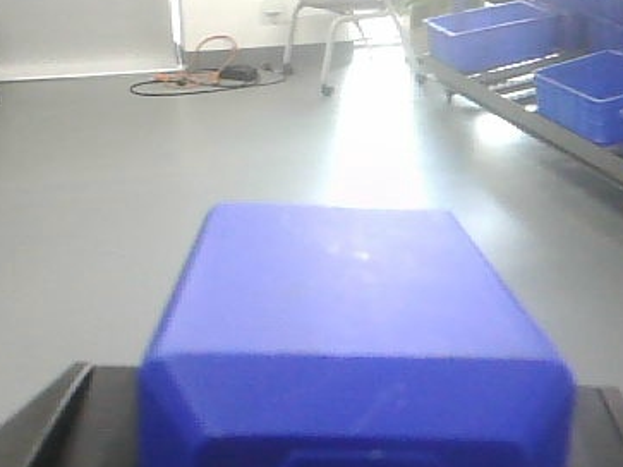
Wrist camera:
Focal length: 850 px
**Which one's nearer, point (483, 57) or point (338, 222)?**
Point (338, 222).

**What is the depth value of point (500, 107)? Roughly is fine.**
3.02m.

**what is distance of point (234, 361) to the camera
Roughly is fine.**
0.08m.

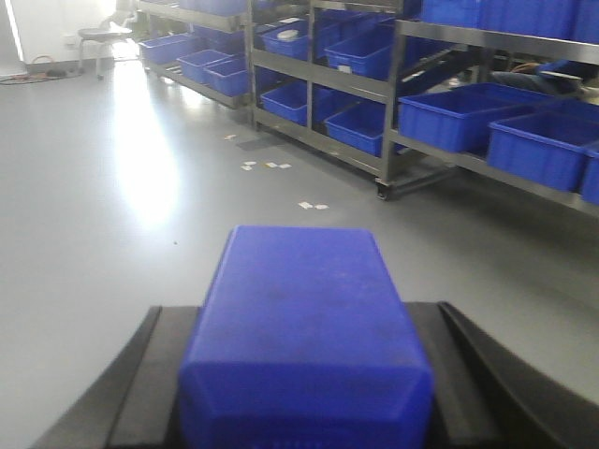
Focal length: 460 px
**Which one's nearer, point (587, 151) or point (427, 428)?**
Point (427, 428).

**What is the depth value of point (193, 425)? Roughly is fine.**
0.08m.

**what is distance of point (291, 52) to the camera
Roughly is fine.**
2.75m.

